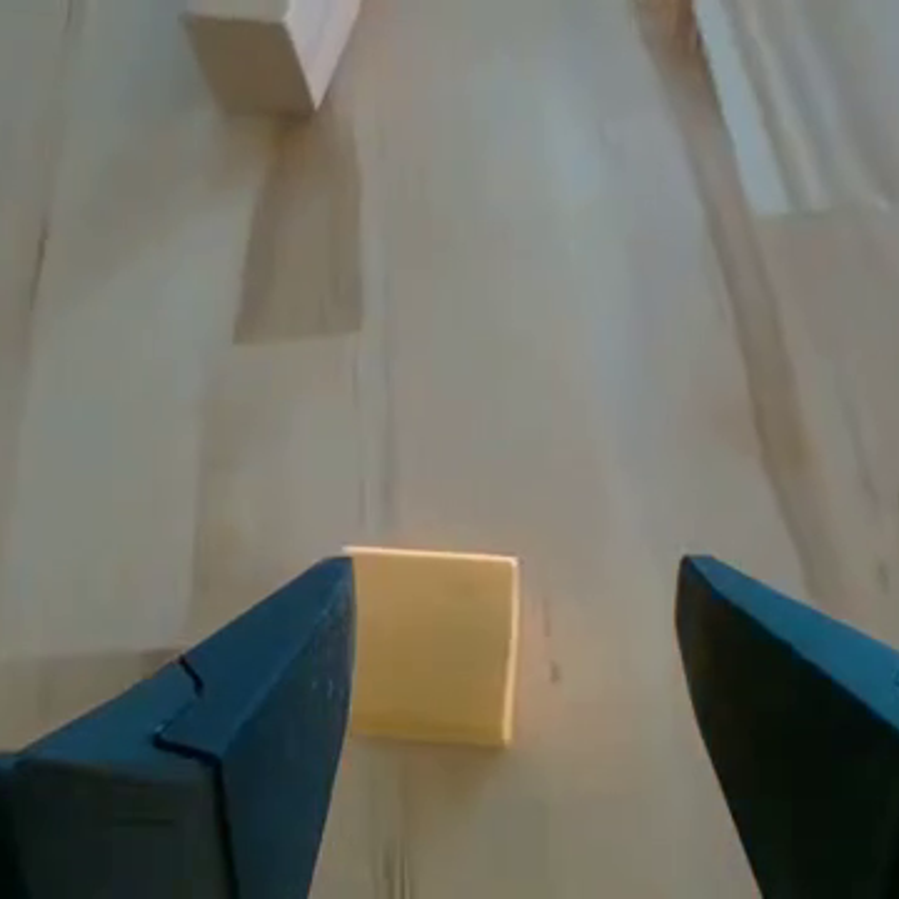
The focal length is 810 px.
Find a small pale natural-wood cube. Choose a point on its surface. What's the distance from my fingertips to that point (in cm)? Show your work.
Where the fingertips would meet: at (526, 591), depth ~ 10.9 cm
Small pale natural-wood cube: at (268, 41), depth ~ 20.1 cm
Ahead = object depth - fingertip depth = 20.1 - 10.9 = 9.2 cm
Right of the fingertips ~ -5.5 cm
Down from the fingertips ~ -12.1 cm
Straight-line distance = sqrt(ahead**2 + right**2 + down**2) = sqrt(9.2**2 + (-5.5)**2 + (-12.1)**2) = 16.2 cm
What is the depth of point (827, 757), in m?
0.071
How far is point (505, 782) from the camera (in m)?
0.150
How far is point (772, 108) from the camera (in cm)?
20.8
